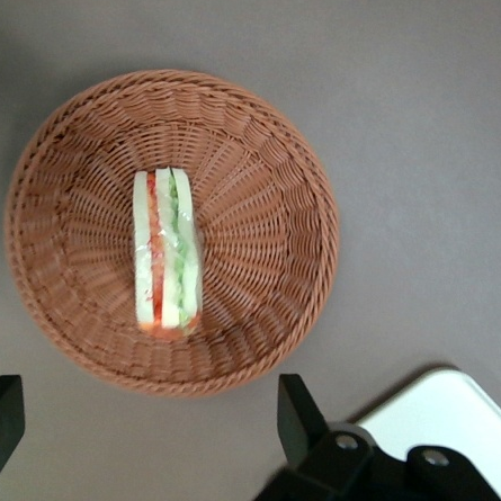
Any basket in view? Answer yes or no.
=> yes
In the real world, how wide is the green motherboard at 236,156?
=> I don't see the green motherboard anywhere in the frame.
